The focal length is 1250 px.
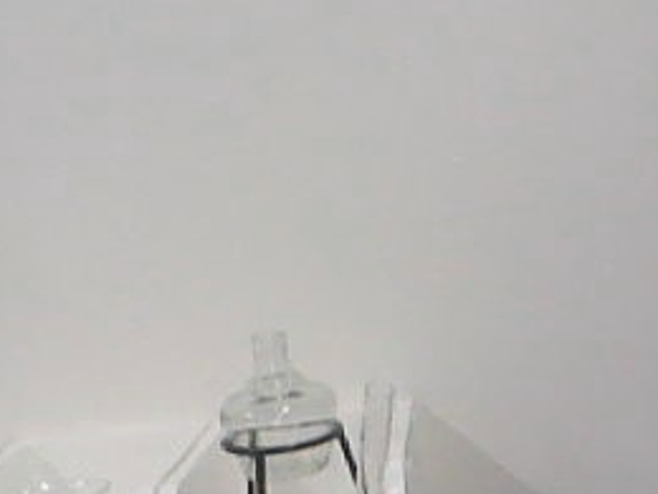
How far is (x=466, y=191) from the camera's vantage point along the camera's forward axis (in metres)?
0.928

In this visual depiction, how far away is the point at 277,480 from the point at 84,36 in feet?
1.220

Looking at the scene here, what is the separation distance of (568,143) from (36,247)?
0.408 metres

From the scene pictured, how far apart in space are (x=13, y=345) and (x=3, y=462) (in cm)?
9.3

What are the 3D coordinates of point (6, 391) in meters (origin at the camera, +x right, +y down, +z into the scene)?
(-0.248, 0.112, 0.978)

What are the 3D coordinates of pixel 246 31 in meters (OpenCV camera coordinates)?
(-0.060, -0.159, 0.932)

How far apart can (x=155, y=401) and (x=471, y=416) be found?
24.3 cm

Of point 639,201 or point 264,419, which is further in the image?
point 639,201

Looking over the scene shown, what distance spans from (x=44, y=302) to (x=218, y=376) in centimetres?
14.4

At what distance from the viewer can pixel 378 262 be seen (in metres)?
0.941

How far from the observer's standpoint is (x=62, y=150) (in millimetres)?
955

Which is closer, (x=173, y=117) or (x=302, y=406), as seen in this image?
(x=302, y=406)

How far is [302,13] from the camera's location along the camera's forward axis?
927mm

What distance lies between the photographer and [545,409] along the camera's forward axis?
0.939 m

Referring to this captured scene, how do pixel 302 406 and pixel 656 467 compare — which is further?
pixel 656 467

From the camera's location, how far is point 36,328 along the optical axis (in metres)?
0.971

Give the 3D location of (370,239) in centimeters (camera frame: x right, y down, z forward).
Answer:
(3.1, -0.6, 93.9)

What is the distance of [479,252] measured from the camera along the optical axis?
36.69 inches

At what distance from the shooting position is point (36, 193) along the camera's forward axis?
37.81 inches

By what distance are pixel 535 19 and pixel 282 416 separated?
35.0cm

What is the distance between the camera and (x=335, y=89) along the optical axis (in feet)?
3.052
